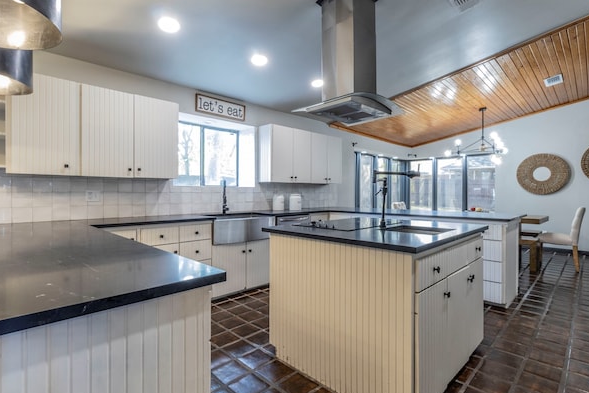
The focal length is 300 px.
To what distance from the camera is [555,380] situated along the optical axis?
1.89 metres

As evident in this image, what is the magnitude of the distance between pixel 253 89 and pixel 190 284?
3317mm

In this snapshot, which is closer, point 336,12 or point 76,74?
point 336,12

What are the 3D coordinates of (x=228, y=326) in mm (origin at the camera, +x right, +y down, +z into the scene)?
(-590, 1166, 2709)

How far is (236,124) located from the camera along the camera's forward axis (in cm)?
424

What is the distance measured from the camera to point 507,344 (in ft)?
7.71

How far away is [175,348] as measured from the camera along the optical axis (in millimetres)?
927

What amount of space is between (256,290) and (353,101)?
2.54 m

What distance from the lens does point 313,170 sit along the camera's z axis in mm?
4857

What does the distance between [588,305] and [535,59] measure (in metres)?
2.98

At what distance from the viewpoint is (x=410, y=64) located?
3.47m

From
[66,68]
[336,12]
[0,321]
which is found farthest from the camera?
[66,68]

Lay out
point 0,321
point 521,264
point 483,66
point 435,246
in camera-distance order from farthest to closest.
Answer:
point 521,264 → point 483,66 → point 435,246 → point 0,321

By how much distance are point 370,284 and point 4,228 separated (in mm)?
2564

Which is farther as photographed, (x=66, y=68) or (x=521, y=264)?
(x=521, y=264)

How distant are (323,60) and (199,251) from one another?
2235 millimetres

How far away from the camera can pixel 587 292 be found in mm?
3478

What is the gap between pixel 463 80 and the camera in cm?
431

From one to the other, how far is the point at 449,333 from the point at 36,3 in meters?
2.29

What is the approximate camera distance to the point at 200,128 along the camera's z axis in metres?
4.09

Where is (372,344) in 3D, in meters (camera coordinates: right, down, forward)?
(0.43, 0.81, 1.64)

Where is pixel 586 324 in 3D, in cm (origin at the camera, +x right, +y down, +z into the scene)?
(262, 115, 265)

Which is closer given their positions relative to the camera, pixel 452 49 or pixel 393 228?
pixel 393 228
